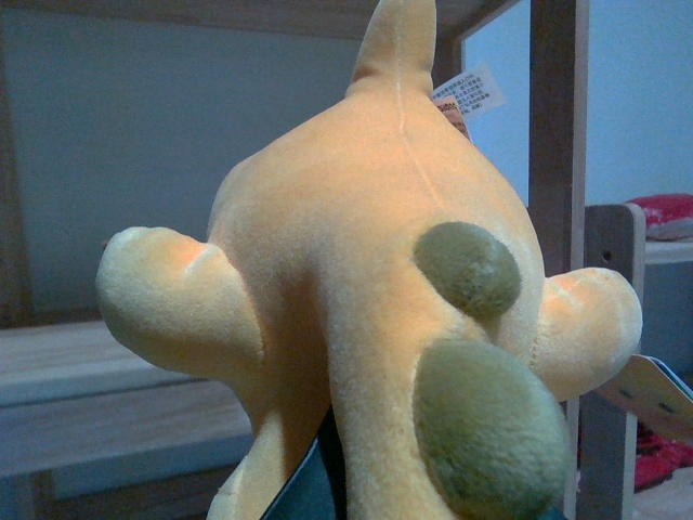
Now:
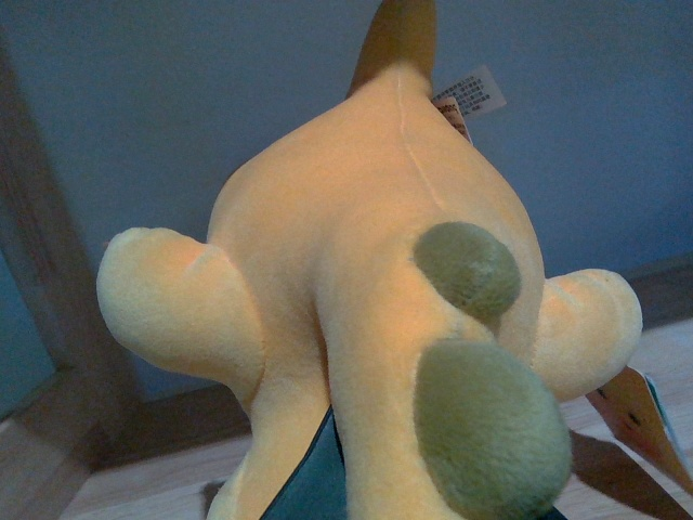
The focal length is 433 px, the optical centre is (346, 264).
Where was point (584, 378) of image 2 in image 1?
moved
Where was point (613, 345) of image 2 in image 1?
moved
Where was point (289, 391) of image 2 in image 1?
moved
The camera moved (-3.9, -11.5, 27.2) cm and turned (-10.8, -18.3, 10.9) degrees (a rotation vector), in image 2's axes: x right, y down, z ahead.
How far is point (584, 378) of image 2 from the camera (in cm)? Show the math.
Same point in image 1: it moved, so can't triangulate
Depth by eye: about 14.4 cm
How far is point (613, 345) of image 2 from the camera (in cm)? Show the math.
Same point in image 1: it moved, so can't triangulate
Depth by eye: about 14.9 cm
